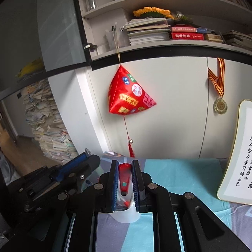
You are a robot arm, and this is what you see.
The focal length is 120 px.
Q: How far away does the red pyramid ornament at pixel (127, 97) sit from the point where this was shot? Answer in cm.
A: 38.4 centimetres
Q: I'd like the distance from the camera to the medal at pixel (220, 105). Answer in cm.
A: 37.1 centimetres
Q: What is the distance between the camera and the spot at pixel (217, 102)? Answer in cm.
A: 37.5 centimetres
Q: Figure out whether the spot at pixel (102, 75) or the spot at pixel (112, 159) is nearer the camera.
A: The spot at pixel (112, 159)
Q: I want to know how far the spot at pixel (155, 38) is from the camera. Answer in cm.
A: 39.5 centimetres
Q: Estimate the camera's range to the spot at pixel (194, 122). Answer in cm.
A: 46.5 centimetres
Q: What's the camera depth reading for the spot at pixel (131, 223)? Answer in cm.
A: 20.4 centimetres
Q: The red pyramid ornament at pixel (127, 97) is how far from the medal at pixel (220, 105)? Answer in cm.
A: 37.7 centimetres
